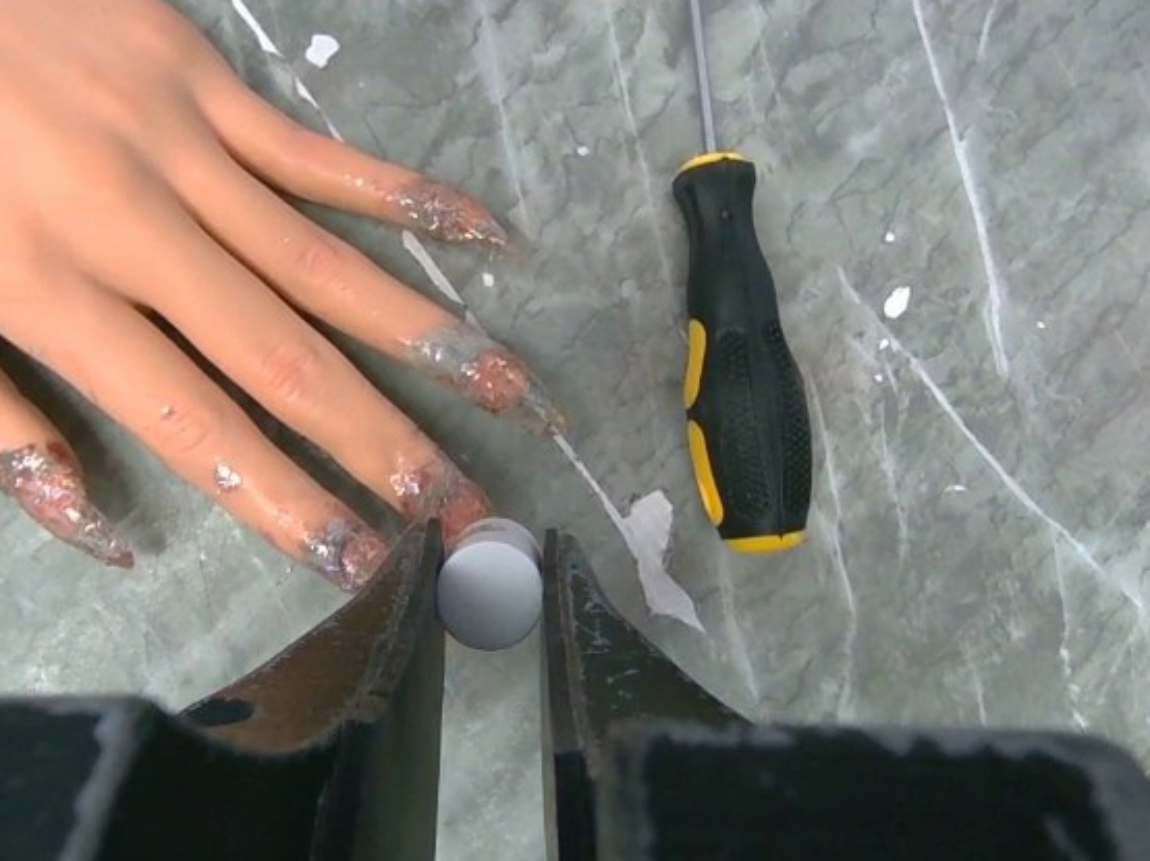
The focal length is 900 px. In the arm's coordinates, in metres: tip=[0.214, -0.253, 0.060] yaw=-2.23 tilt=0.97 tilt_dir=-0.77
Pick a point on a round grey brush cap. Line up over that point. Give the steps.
Round grey brush cap: at (488, 581)
Where the gripper would land: (503, 548)
Error right in the picture ≈ -0.005 m
Error up in the picture ≈ -0.004 m
Picture right, in the arm's axes = (cos(yaw), sin(yaw)) = (cos(-2.23), sin(-2.23)) = (-0.612, -0.790)
Picture up, in the arm's axes = (-sin(yaw), cos(yaw)) = (0.790, -0.612)
Move = error right × picture right + error up × picture up = -0.005 × (-0.612, -0.790) + (-0.004) × (0.790, -0.612) = (0.000, 0.006) m
Goal = tip + move = (0.214, -0.253) + (0.000, 0.006) = (0.214, -0.247) m
Distance to move = √(0.000² + 0.006²) = 0.006 m
Lined up to begin with (within 0.02 m)? 0.006 < 0.02, so yes
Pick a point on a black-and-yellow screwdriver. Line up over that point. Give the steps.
Black-and-yellow screwdriver: at (740, 386)
Where the gripper would land: (503, 548)
Error right in the picture ≈ 0.051 m
Error up in the picture ≈ 0.032 m
Picture right, in the arm's axes = (cos(yaw), sin(yaw)) = (cos(-2.23), sin(-2.23)) = (-0.612, -0.790)
Picture up, in the arm's axes = (-sin(yaw), cos(yaw)) = (0.790, -0.612)
Move = error right × picture right + error up × picture up = 0.051 × (-0.612, -0.790) + 0.032 × (0.790, -0.612) = (-0.006, -0.060) m
Goal = tip + move = (0.214, -0.253) + (-0.006, -0.060) = (0.208, -0.313) m
Distance to move = √((-0.006)² + (-0.060)²) = 0.060 m
Lined up to begin with (within 0.02 m)? 0.060 ≥ 0.02, so no
